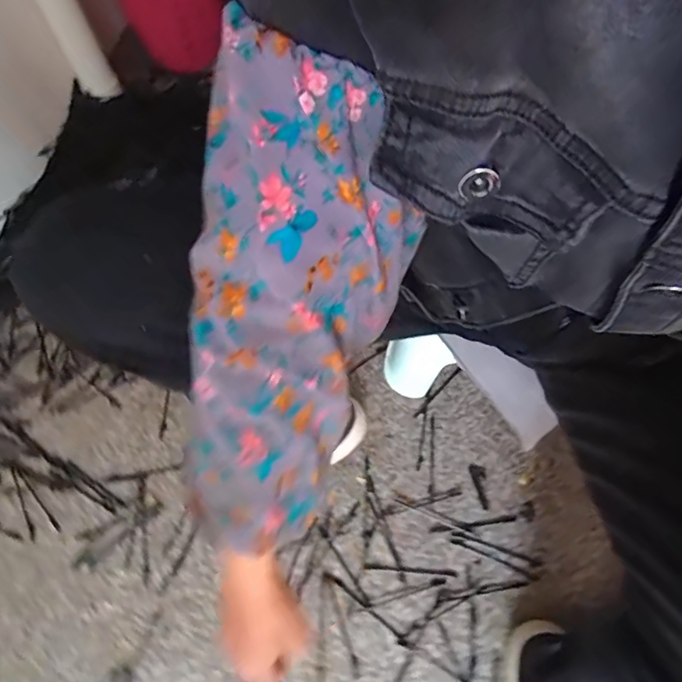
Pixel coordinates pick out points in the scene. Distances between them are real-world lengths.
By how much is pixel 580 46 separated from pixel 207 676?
689 mm

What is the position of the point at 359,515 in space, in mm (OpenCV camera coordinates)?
(24, 231, 655)

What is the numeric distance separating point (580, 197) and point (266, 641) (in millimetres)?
369

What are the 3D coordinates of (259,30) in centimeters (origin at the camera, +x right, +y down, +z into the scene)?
(-3.0, -11.5, 18.3)

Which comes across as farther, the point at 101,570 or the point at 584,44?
the point at 101,570

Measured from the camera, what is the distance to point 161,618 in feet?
2.010

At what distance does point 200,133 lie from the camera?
2.997 ft

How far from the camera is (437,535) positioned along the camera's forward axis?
0.643 m

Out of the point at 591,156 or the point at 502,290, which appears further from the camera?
the point at 502,290

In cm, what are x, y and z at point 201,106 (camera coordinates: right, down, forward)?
(-26.5, -44.6, 93.9)

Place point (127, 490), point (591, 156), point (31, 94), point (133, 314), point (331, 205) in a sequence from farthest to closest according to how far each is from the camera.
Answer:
point (31, 94), point (127, 490), point (133, 314), point (331, 205), point (591, 156)

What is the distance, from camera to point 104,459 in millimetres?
687

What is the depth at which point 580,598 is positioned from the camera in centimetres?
61.0

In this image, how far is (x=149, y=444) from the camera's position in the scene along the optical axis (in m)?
0.693

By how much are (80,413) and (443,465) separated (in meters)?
0.528

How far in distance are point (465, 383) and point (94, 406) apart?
0.545 meters

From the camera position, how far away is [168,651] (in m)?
0.601

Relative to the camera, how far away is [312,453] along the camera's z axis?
32.3 cm

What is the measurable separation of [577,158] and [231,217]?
0.148 meters

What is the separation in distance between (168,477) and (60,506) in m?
0.147

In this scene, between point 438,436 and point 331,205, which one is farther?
point 438,436

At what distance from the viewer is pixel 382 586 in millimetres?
619

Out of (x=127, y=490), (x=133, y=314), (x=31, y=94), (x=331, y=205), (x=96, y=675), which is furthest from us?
(x=31, y=94)
